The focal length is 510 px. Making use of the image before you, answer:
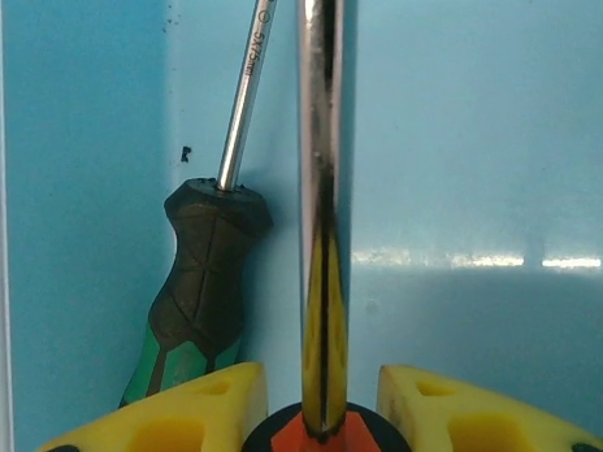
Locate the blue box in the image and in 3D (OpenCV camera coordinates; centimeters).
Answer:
(520, 117), at (4.4, -2.2, 10.1)

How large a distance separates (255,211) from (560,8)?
3.11 inches

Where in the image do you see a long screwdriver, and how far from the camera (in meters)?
(319, 143), 0.057 meters

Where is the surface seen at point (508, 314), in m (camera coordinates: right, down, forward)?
(0.043, 0.019, 0.107)

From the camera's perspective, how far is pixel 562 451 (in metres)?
0.063

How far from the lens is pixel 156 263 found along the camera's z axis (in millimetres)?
160

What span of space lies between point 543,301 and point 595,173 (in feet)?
0.090

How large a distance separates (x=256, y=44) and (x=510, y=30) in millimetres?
60

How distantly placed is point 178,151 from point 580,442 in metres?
0.131

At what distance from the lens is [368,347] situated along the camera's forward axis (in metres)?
0.126

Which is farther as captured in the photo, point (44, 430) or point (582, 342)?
point (44, 430)

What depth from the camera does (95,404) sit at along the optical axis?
150 mm

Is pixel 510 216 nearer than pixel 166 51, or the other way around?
pixel 510 216

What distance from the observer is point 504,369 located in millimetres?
108

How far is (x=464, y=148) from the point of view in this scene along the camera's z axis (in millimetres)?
108

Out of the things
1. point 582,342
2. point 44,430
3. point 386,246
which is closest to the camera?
point 582,342

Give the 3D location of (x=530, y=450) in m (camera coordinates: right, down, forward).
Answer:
(0.029, 0.028, 0.065)

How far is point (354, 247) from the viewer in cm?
12.6

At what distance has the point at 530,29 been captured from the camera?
0.099 meters

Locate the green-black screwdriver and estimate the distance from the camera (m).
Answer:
(202, 285), 0.126 m
